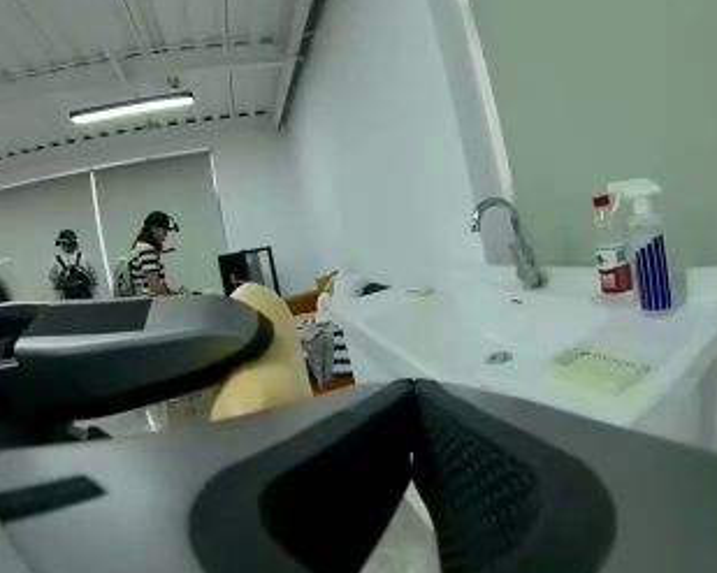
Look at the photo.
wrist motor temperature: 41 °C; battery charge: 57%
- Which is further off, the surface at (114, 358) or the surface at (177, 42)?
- The surface at (177, 42) is deeper.
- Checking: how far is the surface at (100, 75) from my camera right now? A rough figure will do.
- Around 2.4 meters.
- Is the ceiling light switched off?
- No, the ceiling light is on.
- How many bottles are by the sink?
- Two bottles
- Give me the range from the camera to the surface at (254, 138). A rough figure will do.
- 4.3 meters.
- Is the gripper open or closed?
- Closed, or very nearly
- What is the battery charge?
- 57%
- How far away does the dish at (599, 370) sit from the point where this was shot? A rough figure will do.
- Maybe 0.4 meters.
